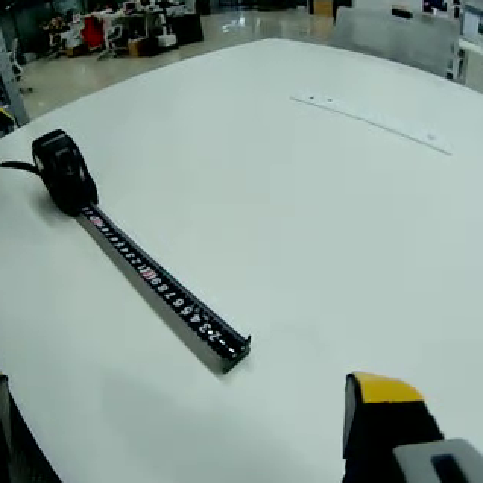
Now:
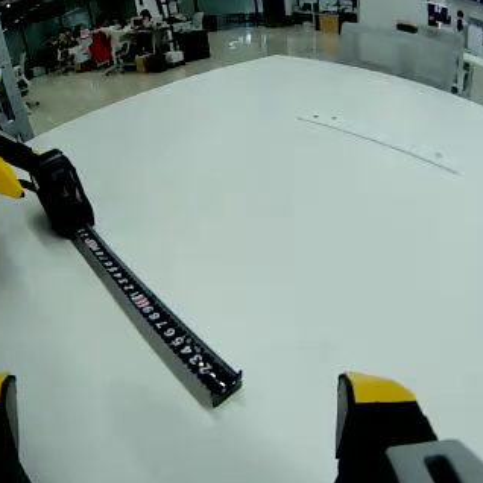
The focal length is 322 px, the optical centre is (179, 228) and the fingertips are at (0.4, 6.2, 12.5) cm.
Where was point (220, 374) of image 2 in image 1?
[229, 341]
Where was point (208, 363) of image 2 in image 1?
[217, 331]
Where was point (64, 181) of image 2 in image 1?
[68, 160]
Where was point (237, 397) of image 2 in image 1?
[246, 362]
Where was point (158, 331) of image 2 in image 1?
[167, 302]
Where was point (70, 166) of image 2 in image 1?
[74, 145]
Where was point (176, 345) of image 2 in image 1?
[186, 314]
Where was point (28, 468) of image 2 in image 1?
[41, 443]
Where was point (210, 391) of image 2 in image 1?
[220, 356]
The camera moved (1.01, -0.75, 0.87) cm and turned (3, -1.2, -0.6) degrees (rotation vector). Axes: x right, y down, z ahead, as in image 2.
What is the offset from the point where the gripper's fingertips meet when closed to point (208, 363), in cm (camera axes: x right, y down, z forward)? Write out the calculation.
Same point in image 1: (217, 331)
Lens distortion: small
With the camera's turn undone = (217, 331) rotated by (-3, 1.2, 0.6) degrees = (223, 351)
Parallax in x = 223 - 208 = 15 px
Pixels from centre = 223 - 179 = 44 px
Depth = (focal length * move right - pixels from centre * move ahead) / parallax = (322 * 1.01 - 44 * 0.87) / 15 = (325.22 - 38.28) / 15 = 286.94 / 15 = 19.1 cm
Right of the camera: about 1.9 cm
Down from the camera: about 8.6 cm
Offset = (right, down, depth) - fingertips = (1.9, 8.6, 19.1) - (0.4, 6.2, 12.5) = (1.5, 2.4, 6.6) cm
Between the fingers? no
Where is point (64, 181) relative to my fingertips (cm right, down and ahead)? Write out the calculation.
Same point in image 1: (68, 160)
Lens distortion: small
With the camera's turn undone = (68, 160) rotated by (-3, 1.2, 0.6) degrees = (77, 177)
Parallax in x = 77 - 64 = 13 px
Pixels from centre = 77 - 179 = -102 px
Depth = (focal length * move right - pixels from centre * move ahead) / parallax = (322 * 1.01 - (-102) * 0.87) / 13 = (325.22 - (-88.74)) / 13 = 413.96 / 13 = 31.8 cm
Right of the camera: about -11.9 cm
Down from the camera: about -4.9 cm
Offset = (right, down, depth) - fingertips = (-11.9, -4.9, 31.8) - (0.4, 6.2, 12.5) = (-12.3, -11.1, 19.3) cm
Between the fingers? no
